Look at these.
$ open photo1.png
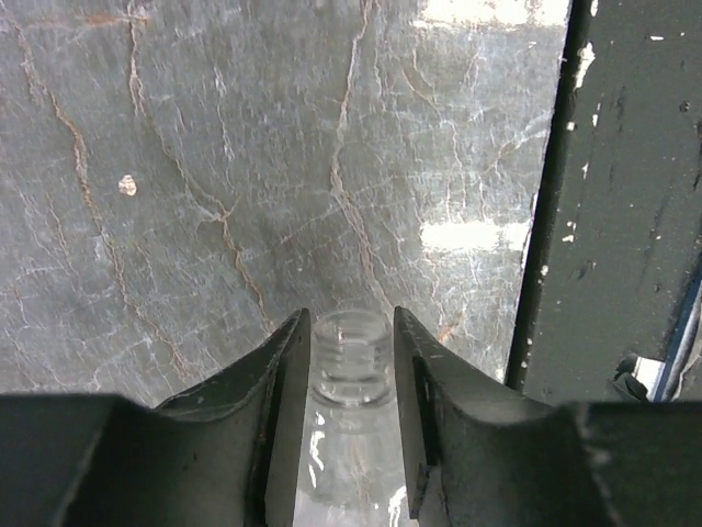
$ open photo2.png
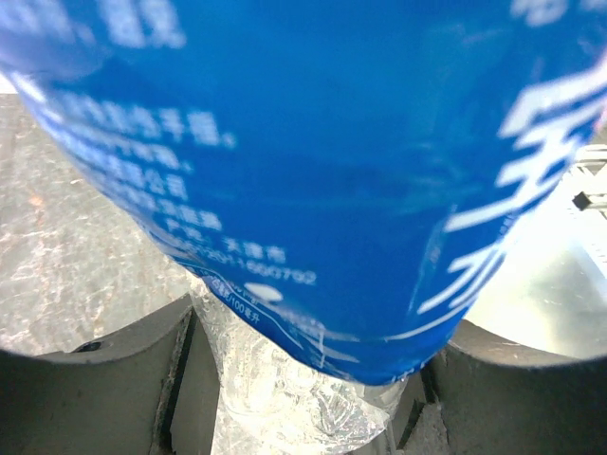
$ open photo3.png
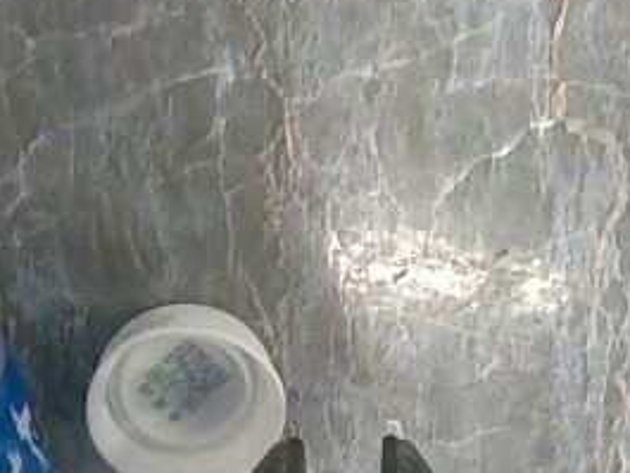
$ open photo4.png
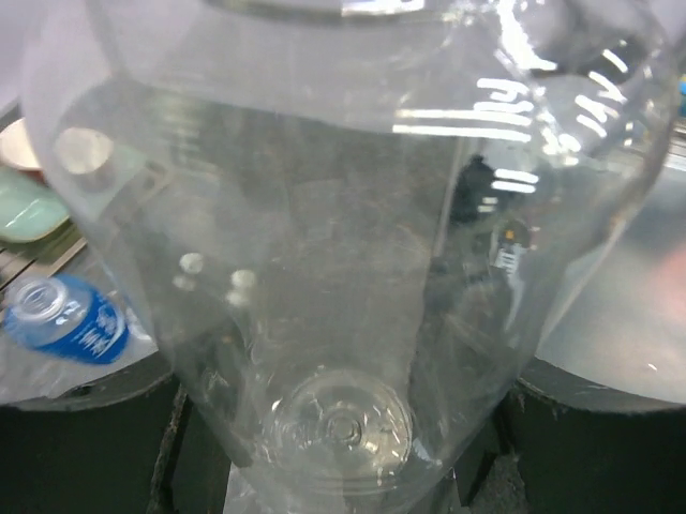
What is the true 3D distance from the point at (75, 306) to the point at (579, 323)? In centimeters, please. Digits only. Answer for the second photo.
66.5

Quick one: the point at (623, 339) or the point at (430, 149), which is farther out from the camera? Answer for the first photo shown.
point at (623, 339)

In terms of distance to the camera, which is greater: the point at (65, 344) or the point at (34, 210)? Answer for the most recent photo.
point at (34, 210)

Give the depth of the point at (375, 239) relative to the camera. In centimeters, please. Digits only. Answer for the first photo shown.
16.3

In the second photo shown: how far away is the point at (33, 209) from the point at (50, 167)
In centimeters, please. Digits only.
8.6

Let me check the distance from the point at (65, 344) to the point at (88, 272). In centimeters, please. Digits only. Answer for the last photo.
24.8

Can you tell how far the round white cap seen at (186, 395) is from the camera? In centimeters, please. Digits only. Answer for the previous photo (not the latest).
16.0

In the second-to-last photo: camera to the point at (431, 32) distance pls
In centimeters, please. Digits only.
14.9

